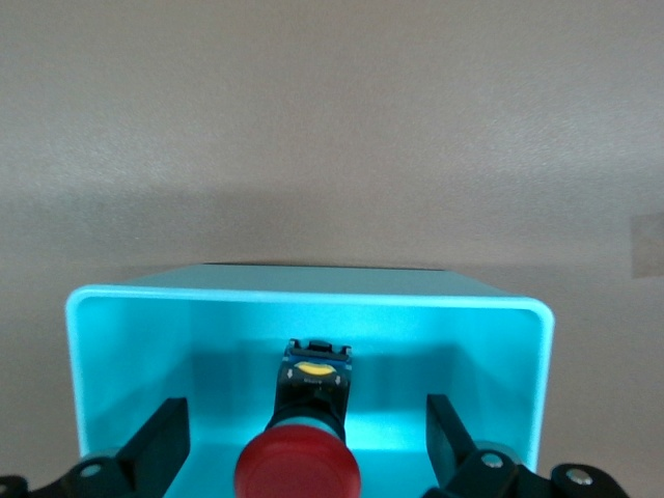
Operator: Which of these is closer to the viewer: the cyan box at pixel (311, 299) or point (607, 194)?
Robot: the cyan box at pixel (311, 299)
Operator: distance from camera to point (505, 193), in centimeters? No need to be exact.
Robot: 18 cm
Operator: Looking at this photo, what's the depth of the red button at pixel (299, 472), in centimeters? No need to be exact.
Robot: 11 cm
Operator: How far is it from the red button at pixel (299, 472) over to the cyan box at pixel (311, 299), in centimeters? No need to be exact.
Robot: 5 cm
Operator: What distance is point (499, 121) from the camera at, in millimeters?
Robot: 173 mm
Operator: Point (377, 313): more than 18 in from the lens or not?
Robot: no
